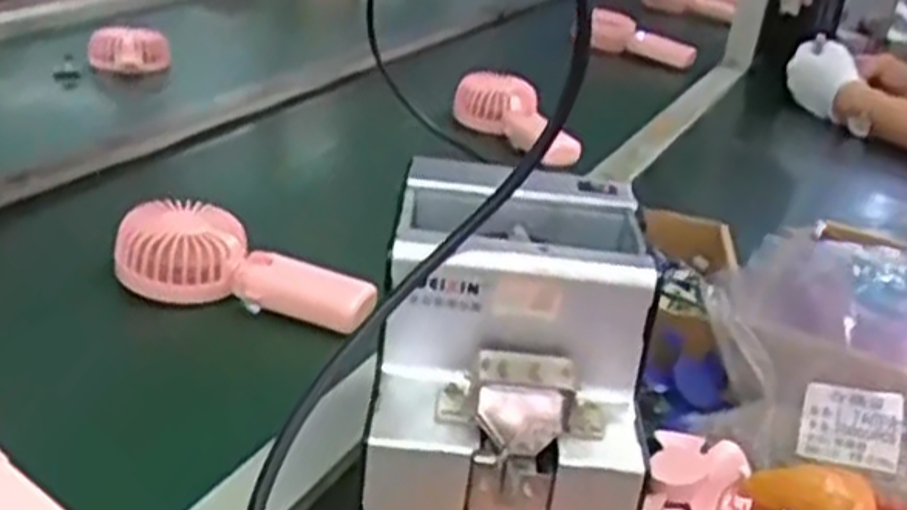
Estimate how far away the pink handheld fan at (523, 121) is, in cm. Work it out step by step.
Endpoints: (455, 87), (582, 149)
Physical span: about 15.0 cm
Apparent span = sqrt((582 - 455)^2 + (149 - 87)^2) = 141 px
Focal length: about 1080 px
Depth = focal length * physical span / apparent span = 1080 * 15.0 / 141 = 114.9 cm
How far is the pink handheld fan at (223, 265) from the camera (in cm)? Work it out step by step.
Endpoints: (114, 242), (376, 287)
Physical span: about 18.3 cm
Apparent span = sqrt((376 - 114)^2 + (287 - 242)^2) = 266 px
Depth = focal length * physical span / apparent span = 1080 * 18.3 / 266 = 74.3 cm
